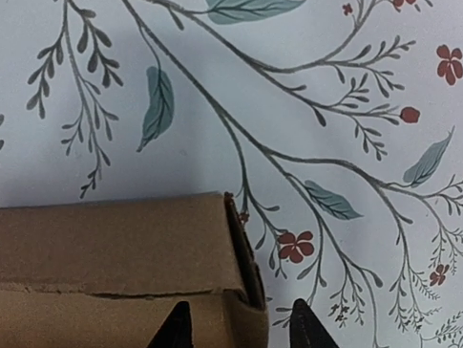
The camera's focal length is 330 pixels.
Input: Measure the gap from the fingertips to the plain brown paper box at pixel (146, 252). In cm, please. Return JSON.
Output: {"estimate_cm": 3.8}
